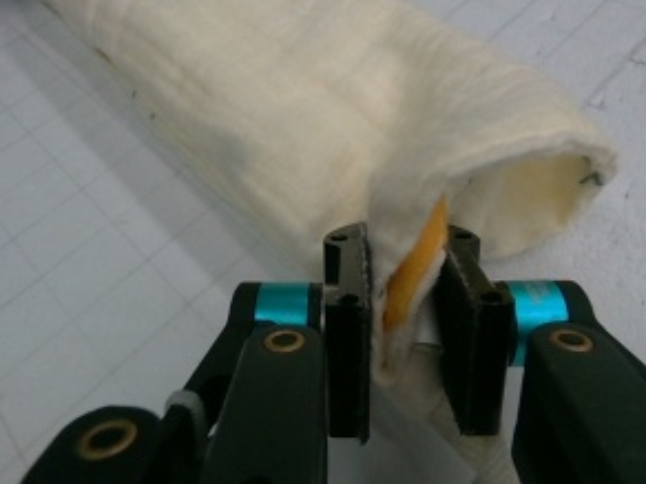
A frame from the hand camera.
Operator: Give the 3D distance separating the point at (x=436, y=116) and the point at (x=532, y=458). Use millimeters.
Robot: 66
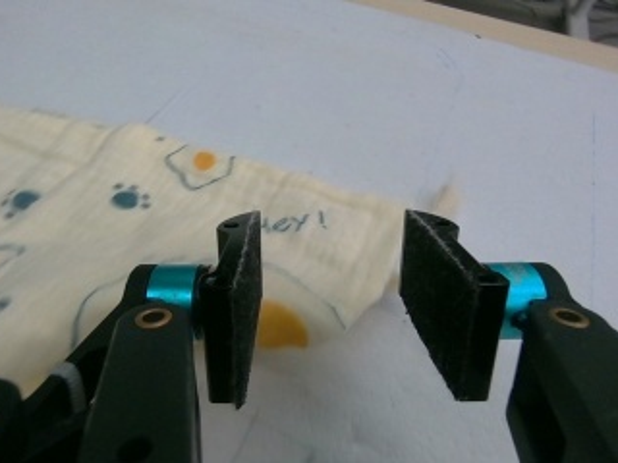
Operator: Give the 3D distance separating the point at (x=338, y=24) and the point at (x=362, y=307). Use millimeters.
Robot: 197
